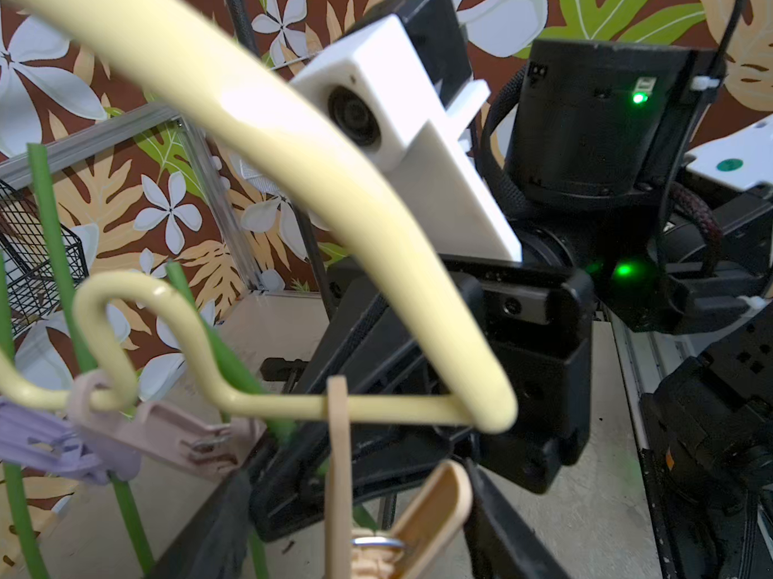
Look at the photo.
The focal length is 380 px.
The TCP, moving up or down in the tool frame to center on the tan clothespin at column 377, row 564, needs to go 0.1 cm down.
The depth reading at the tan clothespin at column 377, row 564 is 8.2 cm.
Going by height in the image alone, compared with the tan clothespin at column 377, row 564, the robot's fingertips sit higher.
